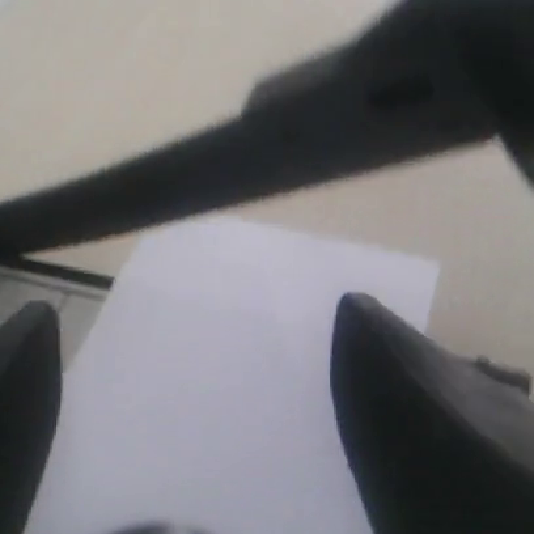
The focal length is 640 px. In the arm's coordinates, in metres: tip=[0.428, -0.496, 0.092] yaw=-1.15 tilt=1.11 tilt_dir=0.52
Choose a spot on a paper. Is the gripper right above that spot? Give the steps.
Paper: pixel (196, 422)
Going straight down, the gripper lands at: (261, 509)
Error right in the image ~ -0.018 m
Error up in the image ~ 0.026 m
Image right, in the arm's axes = (cos(yaw), sin(yaw)) = (cos(-1.15), sin(-1.15)) = (0.408, -0.913)
Image up, in the arm's axes = (-sin(yaw), cos(yaw)) = (0.913, 0.408)
Move = error right * image right + error up * image up = -0.018 * (0.408, -0.913) + 0.026 * (0.913, 0.408) = (0.016, 0.027) m
Target = tip + move = (0.428, -0.496) + (0.016, 0.027) = (0.444, -0.469) m
Length of the move = sqrt(0.016**2 + 0.027**2) = 0.031 m
Lined up (within 0.02 m)? 0.031 >= 0.02, so no
